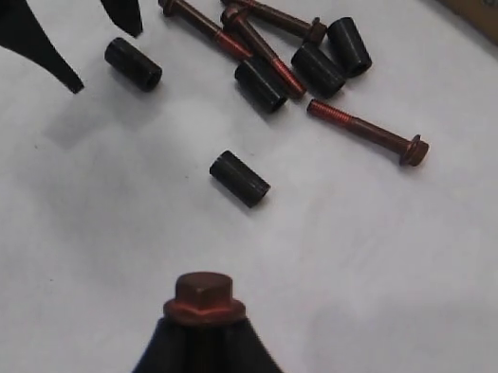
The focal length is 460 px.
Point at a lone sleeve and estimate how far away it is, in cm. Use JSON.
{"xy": [133, 63], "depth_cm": 28.5}
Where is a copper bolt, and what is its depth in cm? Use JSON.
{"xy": [204, 301], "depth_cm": 10.4}
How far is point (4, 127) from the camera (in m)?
0.289
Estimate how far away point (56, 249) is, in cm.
26.9
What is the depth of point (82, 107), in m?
0.294
